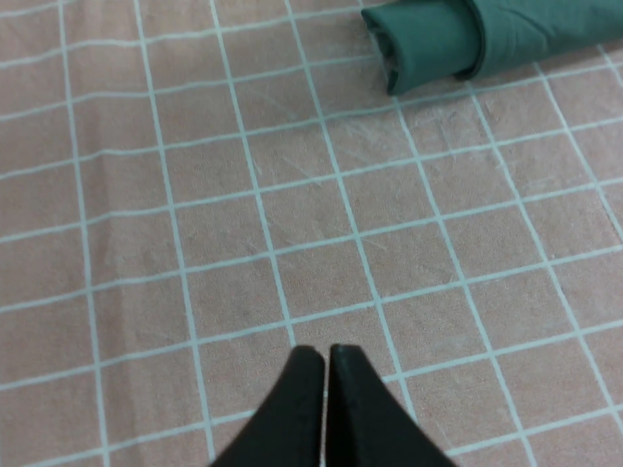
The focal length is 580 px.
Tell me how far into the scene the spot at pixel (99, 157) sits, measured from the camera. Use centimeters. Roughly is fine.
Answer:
34 centimeters
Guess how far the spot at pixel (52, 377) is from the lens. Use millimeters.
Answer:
286 millimeters
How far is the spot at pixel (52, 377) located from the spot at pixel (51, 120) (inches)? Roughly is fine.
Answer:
6 inches
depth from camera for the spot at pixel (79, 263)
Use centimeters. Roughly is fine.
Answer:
31 centimeters
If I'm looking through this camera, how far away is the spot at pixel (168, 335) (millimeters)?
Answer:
296 millimeters
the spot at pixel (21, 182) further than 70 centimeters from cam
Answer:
nope
